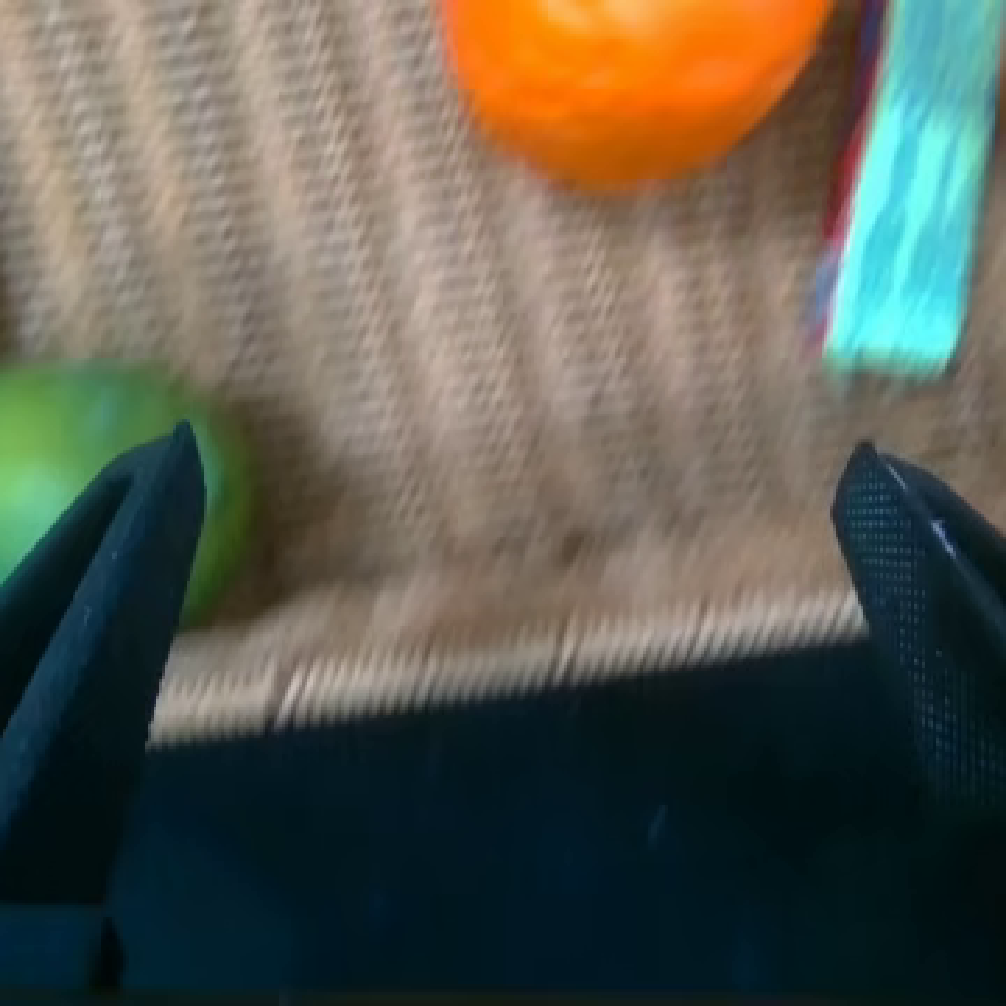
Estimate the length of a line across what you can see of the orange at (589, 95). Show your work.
Actual size ≈ 5.7 cm
Edge pixels: (468, 95), (781, 95)
Size in pixels = 781 - 468 = 313 px
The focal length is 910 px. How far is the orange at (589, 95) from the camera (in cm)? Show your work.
Distance from the camera = focal length * actual size / size in pixels = 910 * 5.7 / 313 = 16.6 cm
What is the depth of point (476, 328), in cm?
22.3
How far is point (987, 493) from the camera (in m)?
0.22
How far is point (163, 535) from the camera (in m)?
0.12
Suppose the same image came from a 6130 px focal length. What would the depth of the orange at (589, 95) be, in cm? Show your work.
Distance from the camera = focal length * actual size / size in pixels = 6130 * 5.7 / 313 = 111.6 cm
